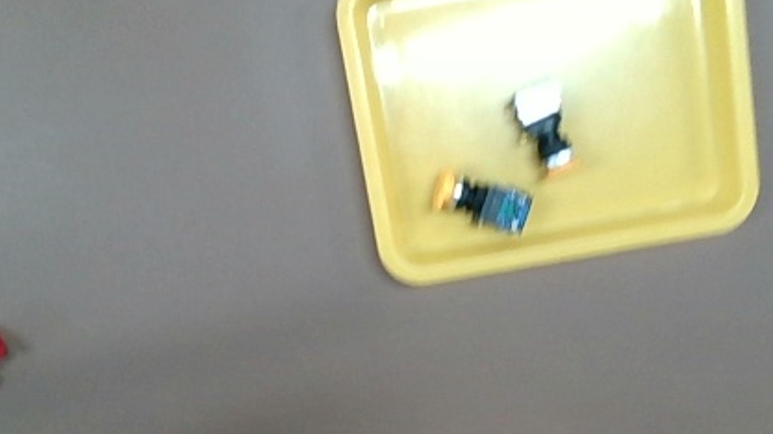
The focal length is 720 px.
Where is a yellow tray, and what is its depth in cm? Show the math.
Position in the image: (621, 10)
Edge pixels: (358, 132), (747, 63)
Size in pixels = sqrt((747 - 358)^2 + (132 - 63)^2) = 395 px
Real size: about 33.3 cm
Distance = focal length * real size / size in pixels = 720 * 33.3 / 395 = 60.7 cm
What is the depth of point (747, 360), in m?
0.668
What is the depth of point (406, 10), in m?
0.610
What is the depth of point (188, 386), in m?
0.670
